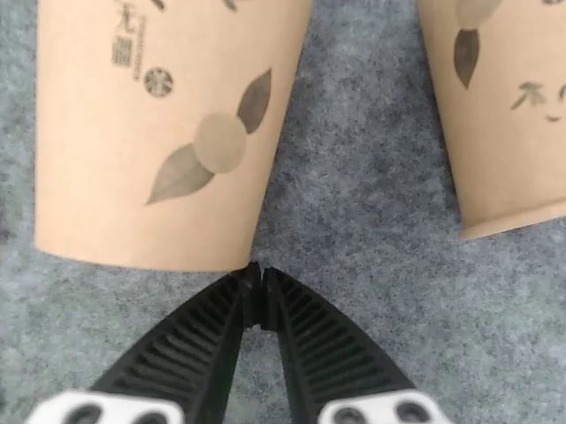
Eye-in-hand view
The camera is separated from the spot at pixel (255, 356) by 134 mm.
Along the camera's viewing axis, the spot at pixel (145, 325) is 134 mm out.
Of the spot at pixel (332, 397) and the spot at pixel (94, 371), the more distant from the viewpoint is the spot at pixel (94, 371).
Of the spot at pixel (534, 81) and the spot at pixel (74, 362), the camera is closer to the spot at pixel (534, 81).
